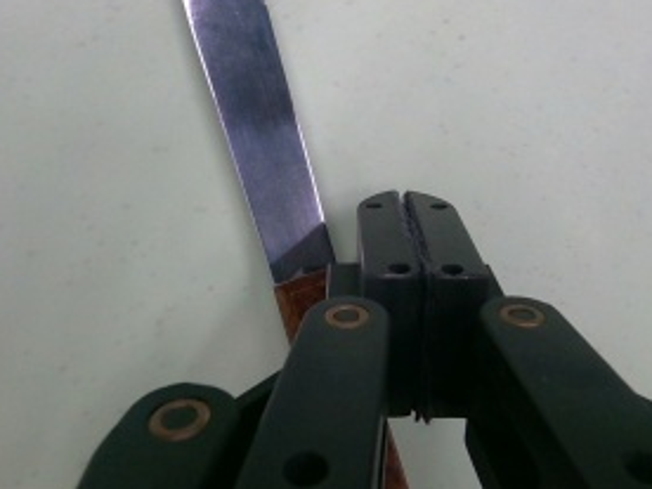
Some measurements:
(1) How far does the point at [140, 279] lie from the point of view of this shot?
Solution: about 9.8 cm
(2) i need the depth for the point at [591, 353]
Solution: about 6.3 cm
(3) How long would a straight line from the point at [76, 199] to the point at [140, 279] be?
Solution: about 1.8 cm
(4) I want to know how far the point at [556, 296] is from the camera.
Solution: about 11.8 cm
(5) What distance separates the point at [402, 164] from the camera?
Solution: about 11.1 cm
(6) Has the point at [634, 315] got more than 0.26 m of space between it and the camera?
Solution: no
